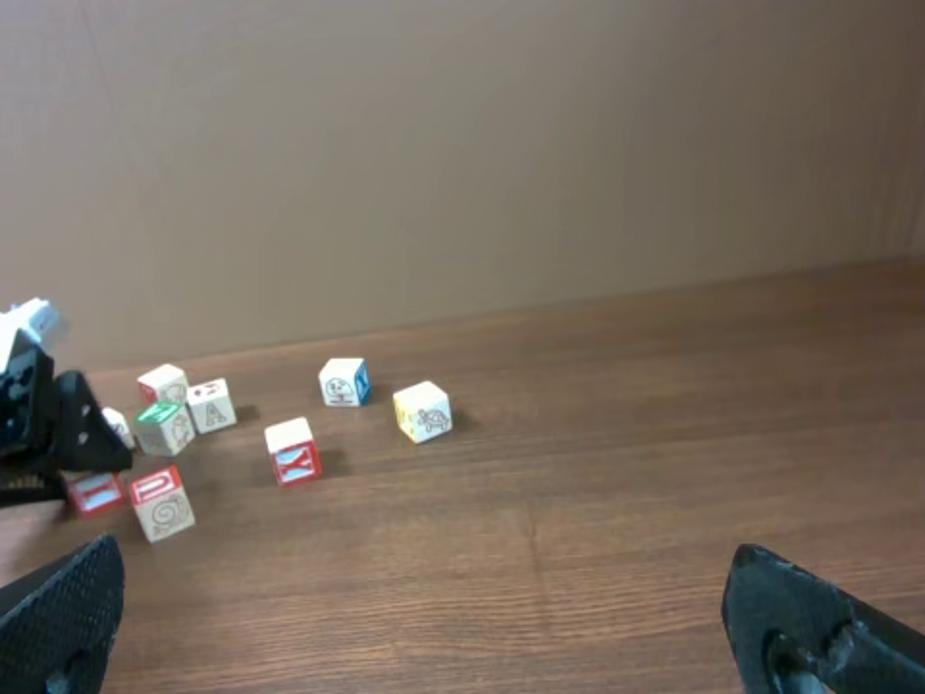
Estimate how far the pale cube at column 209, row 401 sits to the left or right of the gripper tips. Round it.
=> left by 17 cm
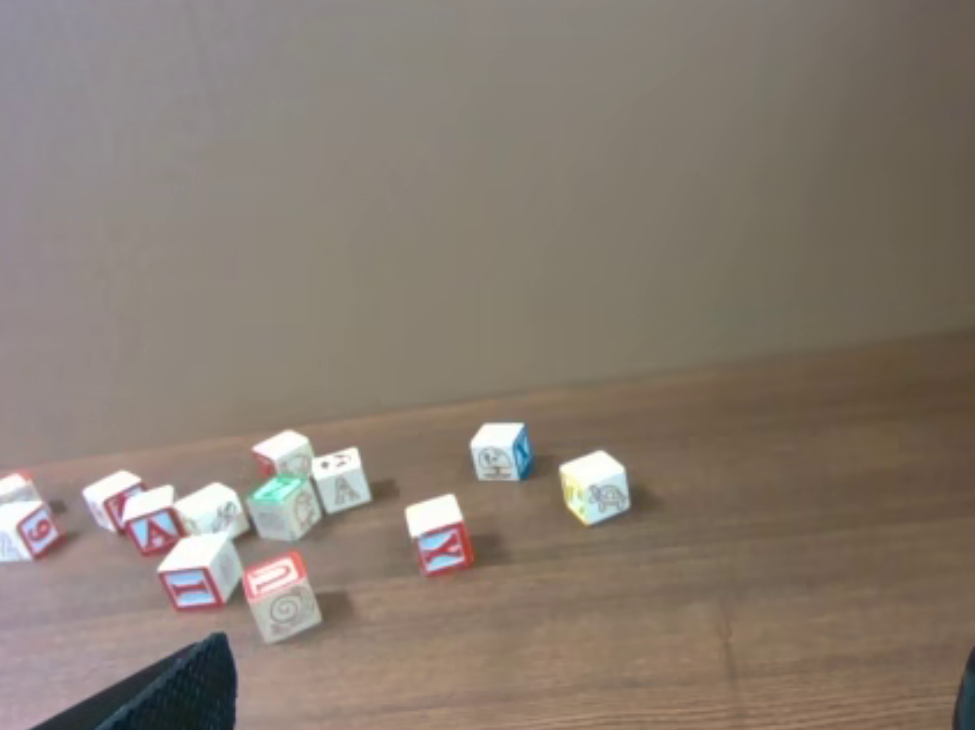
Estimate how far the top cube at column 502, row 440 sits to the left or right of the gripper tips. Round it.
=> left by 7 cm
